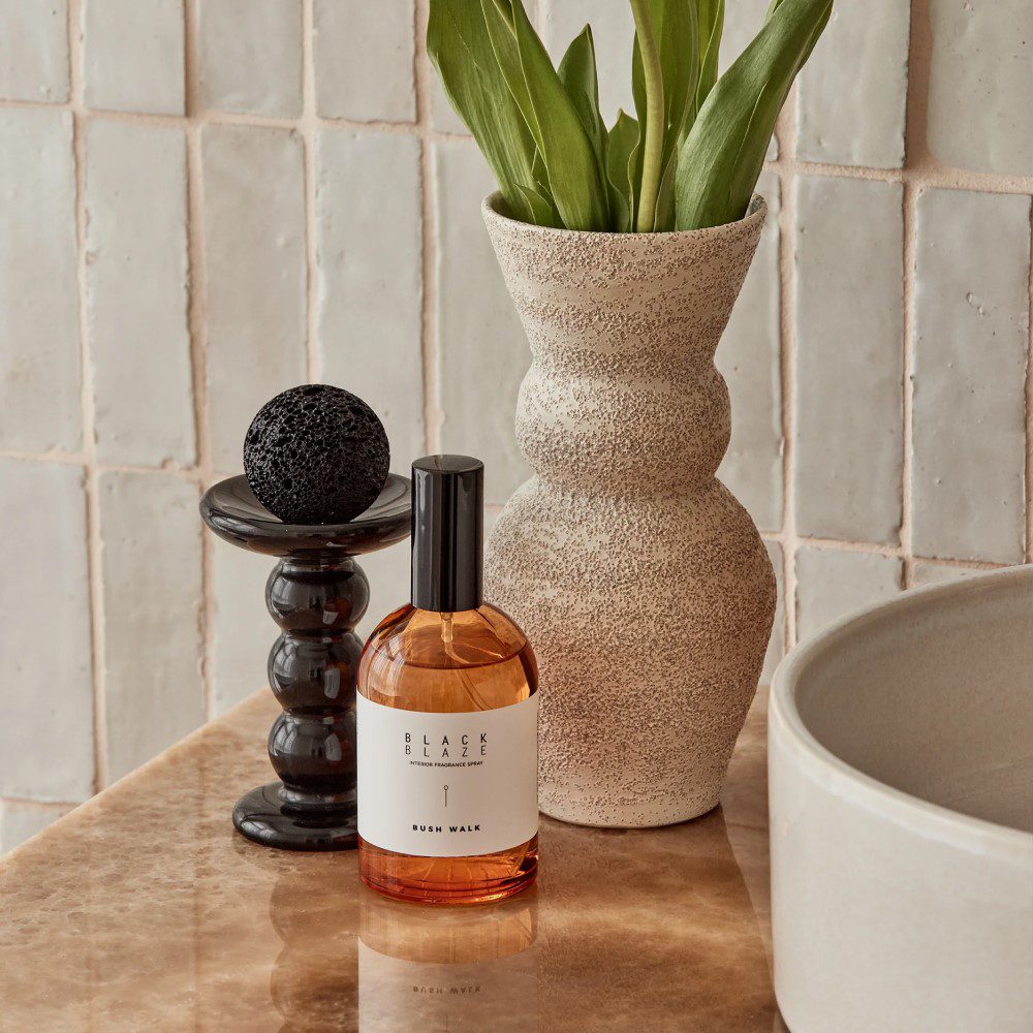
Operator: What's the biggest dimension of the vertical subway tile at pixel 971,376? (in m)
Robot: 0.159
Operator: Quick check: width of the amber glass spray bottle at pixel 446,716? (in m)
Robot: 0.064
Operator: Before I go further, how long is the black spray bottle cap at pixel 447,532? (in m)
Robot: 0.056
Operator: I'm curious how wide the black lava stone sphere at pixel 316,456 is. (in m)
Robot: 0.054
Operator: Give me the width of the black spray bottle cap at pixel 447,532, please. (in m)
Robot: 0.025
